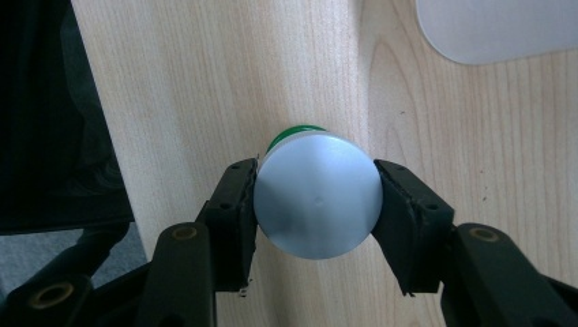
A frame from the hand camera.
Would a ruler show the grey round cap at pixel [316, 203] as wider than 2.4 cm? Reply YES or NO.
YES

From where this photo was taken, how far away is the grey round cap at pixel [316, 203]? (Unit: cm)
8.4

